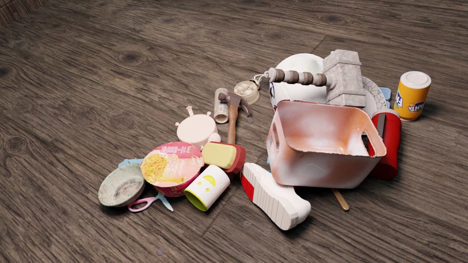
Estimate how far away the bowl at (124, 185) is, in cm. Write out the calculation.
Edge pixels: (100, 185), (144, 185)
Real span ≈ 13.4 cm
Span in the image = 144 - 100 = 44 px
Focal length ≈ 340 px
Distance = focal length * real span / span in the image = 340 * 13.4 / 44 = 103.5 cm
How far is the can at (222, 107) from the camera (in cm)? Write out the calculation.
Edge pixels: (221, 87), (220, 123)
Real span ≈ 12.8 cm
Span in the image = sqrt((221 - 220)^2 + (123 - 87)^2) = 36 px
Distance = focal length * real span / span in the image = 340 * 12.8 / 36 = 120.9 cm
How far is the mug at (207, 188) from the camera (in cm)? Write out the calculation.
Edge pixels: (224, 171), (192, 203)
Real span ≈ 12.7 cm
Span in the image = sqrt((224 - 192)^2 + (203 - 171)^2) = 45 px
Distance = focal length * real span / span in the image = 340 * 12.7 / 45 = 96.0 cm
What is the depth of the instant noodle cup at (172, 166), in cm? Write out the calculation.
Edge pixels: (192, 144), (158, 191)
Real span ≈ 17.2 cm
Span in the image = sqrt((192 - 158)^2 + (191 - 144)^2) = 58 px
Distance = focal length * real span / span in the image = 340 * 17.2 / 58 = 100.8 cm
